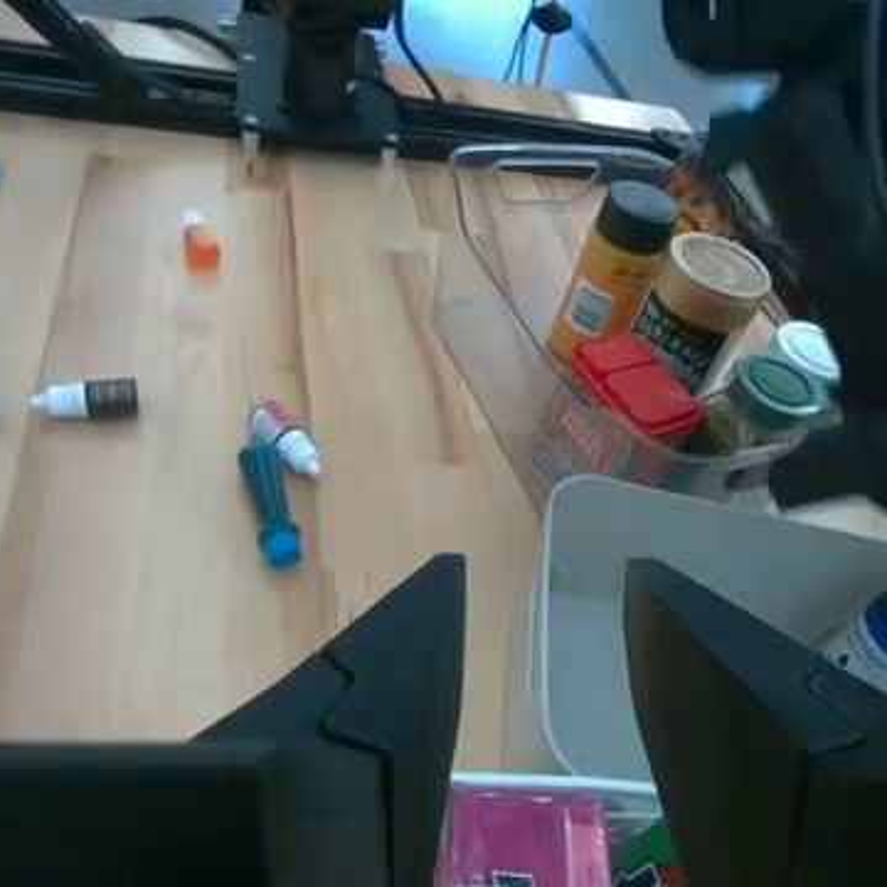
For alignment with the blue cap at 282,538, what lateral step should the arm take? Answer: Roughly 104 mm left.
how far to strafe and how far to raise or lower to aim at the pink Raisin Bran box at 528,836 Answer: Move 0 mm left and 102 mm down.
How far does the TCP still need to travel forward to reach the level of the blue cap at 282,538? Answer: 230 mm or so.
Along the gripper's forward direction, how far do the fingertips have left to the pink Raisin Bran box? Answer: Still 54 mm.
